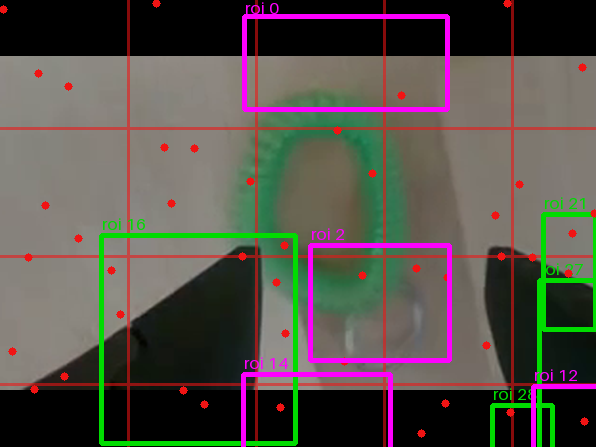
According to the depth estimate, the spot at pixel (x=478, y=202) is 6.3 inches from the camera.
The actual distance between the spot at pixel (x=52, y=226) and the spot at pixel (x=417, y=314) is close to 3.7 inches.
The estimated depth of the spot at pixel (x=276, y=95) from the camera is 5.6 inches.
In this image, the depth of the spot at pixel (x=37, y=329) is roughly 5.9 inches.
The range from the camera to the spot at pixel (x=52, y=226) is 5.6 inches.
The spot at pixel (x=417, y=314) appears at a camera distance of 6.6 inches.
